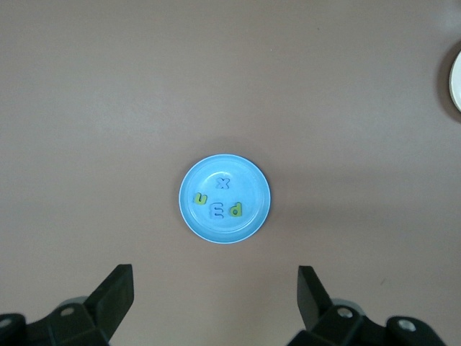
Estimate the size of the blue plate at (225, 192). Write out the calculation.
Real size ~ 19.9 cm
Opposite edges: (178, 198), (269, 198)
Size in the image = 269 - 178 = 91 px
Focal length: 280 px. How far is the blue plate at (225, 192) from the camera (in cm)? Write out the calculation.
Distance from the camera = focal length * real size / size in the image = 280 * 19.9 / 91 = 61.2 cm
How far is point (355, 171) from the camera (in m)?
0.635
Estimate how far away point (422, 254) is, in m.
0.662
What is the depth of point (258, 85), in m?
0.607
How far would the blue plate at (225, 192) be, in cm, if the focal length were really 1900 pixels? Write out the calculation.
Distance from the camera = focal length * real size / size in the image = 1900 * 19.9 / 91 = 415.5 cm
